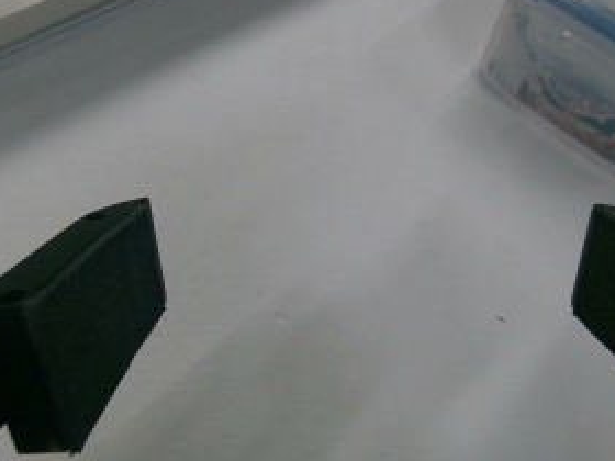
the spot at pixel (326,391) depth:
13cm
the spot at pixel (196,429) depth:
12cm
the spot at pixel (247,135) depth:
17cm
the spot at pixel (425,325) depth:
14cm
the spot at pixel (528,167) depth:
17cm
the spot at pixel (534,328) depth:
14cm
